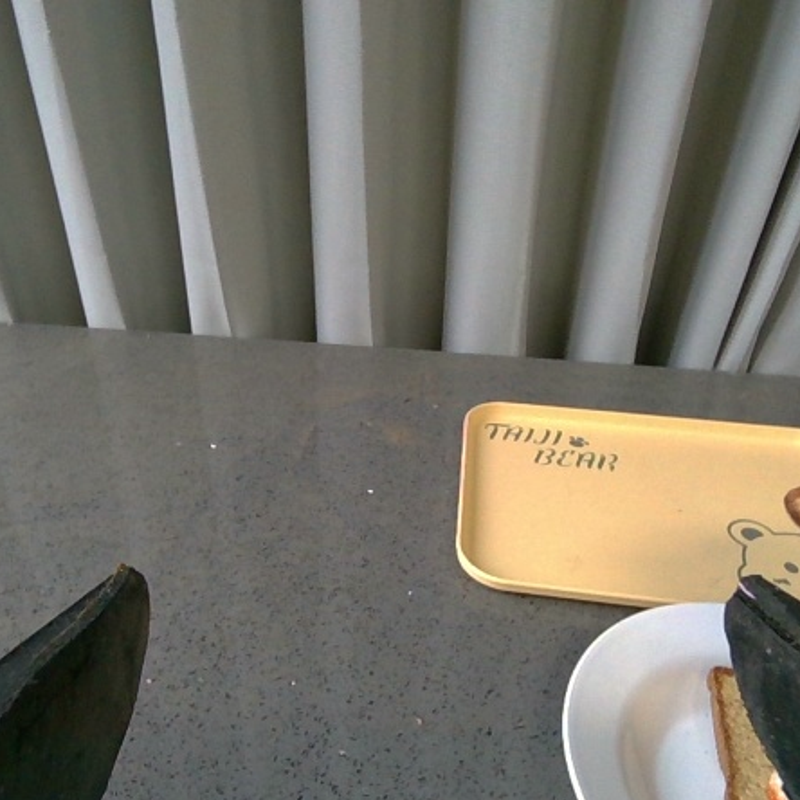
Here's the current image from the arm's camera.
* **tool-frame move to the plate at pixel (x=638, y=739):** right 0.124 m / down 0.230 m / forward 0.151 m
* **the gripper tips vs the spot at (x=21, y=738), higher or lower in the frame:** higher
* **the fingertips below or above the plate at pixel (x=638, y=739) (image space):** above
